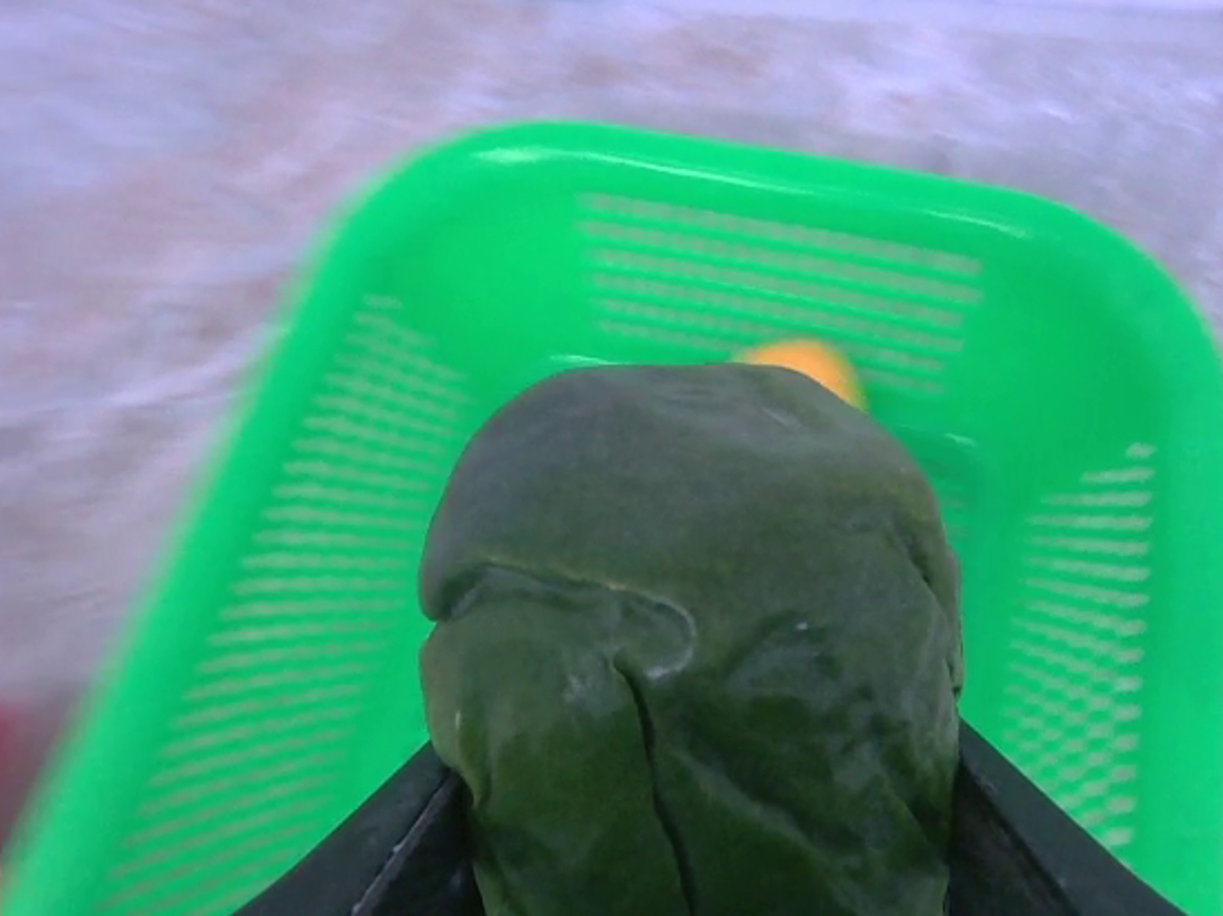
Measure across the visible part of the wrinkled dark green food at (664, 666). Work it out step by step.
Physical size ≈ 4.5 cm
Edges: (423, 666), (961, 666)
Apparent size = 961 − 423 = 538 px
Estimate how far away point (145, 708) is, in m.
0.217
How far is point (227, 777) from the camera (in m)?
0.243
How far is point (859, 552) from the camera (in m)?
0.068
